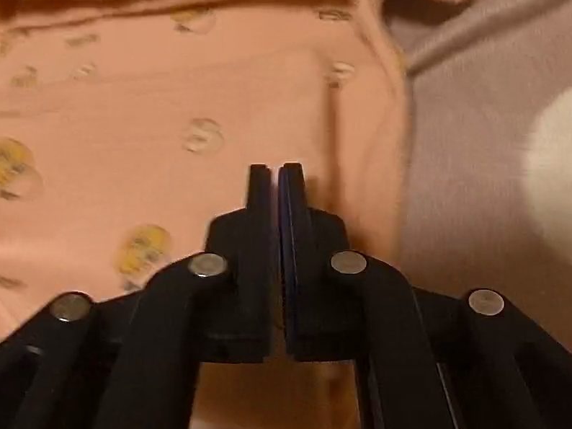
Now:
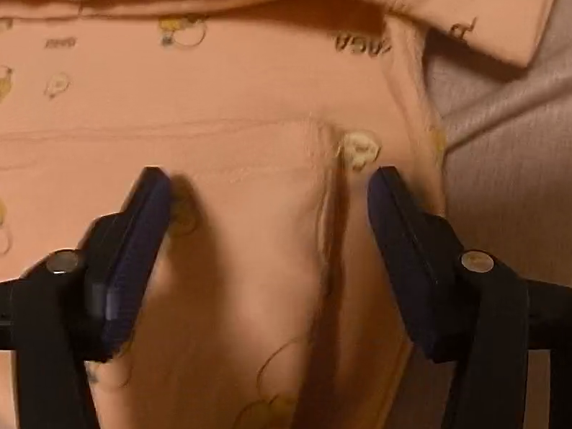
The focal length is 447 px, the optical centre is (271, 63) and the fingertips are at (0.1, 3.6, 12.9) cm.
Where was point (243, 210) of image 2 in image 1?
[257, 121]
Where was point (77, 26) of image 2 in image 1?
[96, 26]
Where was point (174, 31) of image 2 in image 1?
[187, 20]
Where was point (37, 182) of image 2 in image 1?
[63, 126]
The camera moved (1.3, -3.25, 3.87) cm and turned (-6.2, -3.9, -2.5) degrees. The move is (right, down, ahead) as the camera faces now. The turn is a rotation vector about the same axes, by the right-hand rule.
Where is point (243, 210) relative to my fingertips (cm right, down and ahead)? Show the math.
Match in image 1: (257, 121)
Lens distortion: small
Without the rotation = (257, 121) rotated by (6.2, 3.9, 2.5) degrees = (286, 72)
Parallax in y = 72 - 210 = -138 px
Pixels from centre = 72 - 63 = 9 px
Depth = (focal length × move down - pixels from centre × move ahead) / parallax = (447 × (-3.25) - 9 × 3.87) / (-138) = (-1452.75 - 34.83) / (-138) = -1487.58 / (-138) = 10.8 cm
Right of the camera ≈ -0.7 cm
Down from the camera ≈ 3.7 cm
From the fingertips = (right, down, depth) - fingertips = (-0.7, 3.7, 10.8) - (0.1, 3.6, 12.9) = (-0.8, 0.1, -2.1) cm
Between the fingers? yes
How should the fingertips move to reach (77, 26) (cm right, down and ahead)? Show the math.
Match in image 1: (96, 26)
Lens distortion: large, but it has little effect on this depth
Without the rotation = (96, 26) rotated by (6.2, 3.9, 2.5) degrees = (131, -29)
Parallax in y = -29 - 26 = -55 px
Pixels from centre = -29 - 63 = -92 px
Depth = (focal length × move down - pixels from centre × move ahead) / parallax = (447 × (-3.25) - (-92) × 3.87) / (-55) = (-1452.75 - (-356.04)) / (-55) = -1096.71 / (-55) = 19.9 cm
Right of the camera ≈ -9.3 cm
Down from the camera ≈ -1.8 cm
From the fingertips = (right, down, depth) - fingertips = (-9.3, -1.8, 19.9) - (0.1, 3.6, 12.9) = (-9.4, -5.4, 7.0) cm
Between the fingers? no
